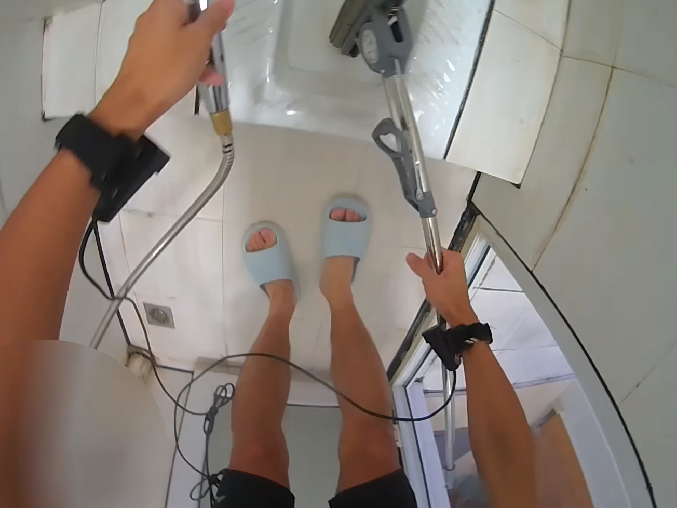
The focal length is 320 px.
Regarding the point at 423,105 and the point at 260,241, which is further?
the point at 260,241

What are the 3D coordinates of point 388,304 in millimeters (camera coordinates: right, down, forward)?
(139, 143, 880)

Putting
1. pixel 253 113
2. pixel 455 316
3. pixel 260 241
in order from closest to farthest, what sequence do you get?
pixel 455 316
pixel 253 113
pixel 260 241

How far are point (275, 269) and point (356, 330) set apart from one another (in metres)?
0.279

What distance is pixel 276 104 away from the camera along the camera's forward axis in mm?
448

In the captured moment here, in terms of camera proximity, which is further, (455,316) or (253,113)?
(253,113)

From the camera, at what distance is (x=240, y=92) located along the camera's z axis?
1.432ft

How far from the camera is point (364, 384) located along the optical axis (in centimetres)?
51.8

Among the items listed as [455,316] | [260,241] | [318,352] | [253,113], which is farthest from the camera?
[318,352]

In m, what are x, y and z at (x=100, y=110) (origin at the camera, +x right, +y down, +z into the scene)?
(-0.139, -0.084, 0.134)

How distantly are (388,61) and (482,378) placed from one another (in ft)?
1.345

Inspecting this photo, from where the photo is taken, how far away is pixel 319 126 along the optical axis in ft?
1.602

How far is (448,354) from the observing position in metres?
0.430

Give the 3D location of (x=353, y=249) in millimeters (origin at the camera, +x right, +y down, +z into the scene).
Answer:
(35, -11, 744)

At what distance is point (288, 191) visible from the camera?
2.256 ft

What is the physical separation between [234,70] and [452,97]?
1.169 feet

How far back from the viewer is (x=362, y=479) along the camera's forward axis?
0.392m

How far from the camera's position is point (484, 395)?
1.099 feet

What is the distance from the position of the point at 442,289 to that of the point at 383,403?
21.8cm

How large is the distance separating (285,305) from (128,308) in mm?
558

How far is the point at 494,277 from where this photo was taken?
2.825 ft

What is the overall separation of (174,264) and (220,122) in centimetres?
61.4
